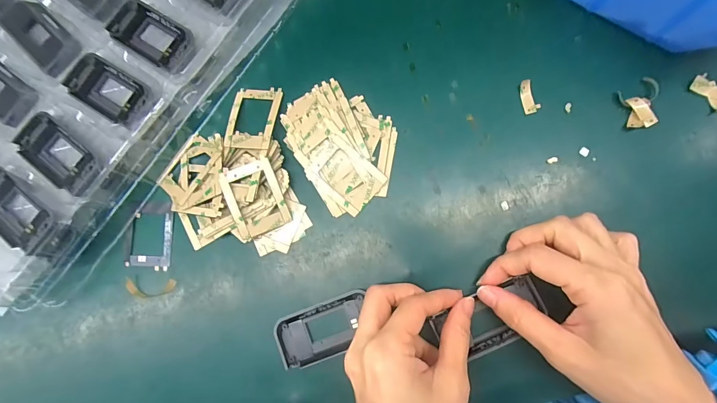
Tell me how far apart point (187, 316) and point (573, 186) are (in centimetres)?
31.0

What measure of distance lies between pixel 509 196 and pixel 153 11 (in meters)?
0.315

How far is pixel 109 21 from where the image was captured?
0.295m

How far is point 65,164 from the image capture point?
11.01 inches

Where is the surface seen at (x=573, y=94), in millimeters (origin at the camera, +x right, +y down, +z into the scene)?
(163, -81, 273)

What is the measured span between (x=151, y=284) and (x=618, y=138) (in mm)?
376

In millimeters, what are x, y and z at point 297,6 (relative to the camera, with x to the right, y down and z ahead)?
(-53, -169, 312)

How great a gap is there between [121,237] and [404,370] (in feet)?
0.809

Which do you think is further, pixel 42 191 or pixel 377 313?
pixel 42 191

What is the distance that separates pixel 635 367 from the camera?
0.190 metres

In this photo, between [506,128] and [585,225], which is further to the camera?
[506,128]

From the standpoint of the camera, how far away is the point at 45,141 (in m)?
0.283

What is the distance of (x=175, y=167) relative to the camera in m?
0.295

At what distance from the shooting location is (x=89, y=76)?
29.0 centimetres

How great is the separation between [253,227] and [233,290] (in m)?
0.053

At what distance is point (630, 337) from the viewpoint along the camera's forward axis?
193 millimetres

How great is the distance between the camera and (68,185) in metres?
0.271

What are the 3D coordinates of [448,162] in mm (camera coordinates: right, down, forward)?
(69, -30, 277)

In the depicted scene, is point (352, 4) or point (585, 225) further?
point (352, 4)

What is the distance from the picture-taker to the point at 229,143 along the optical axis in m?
0.288

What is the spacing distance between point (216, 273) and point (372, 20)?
0.793 ft
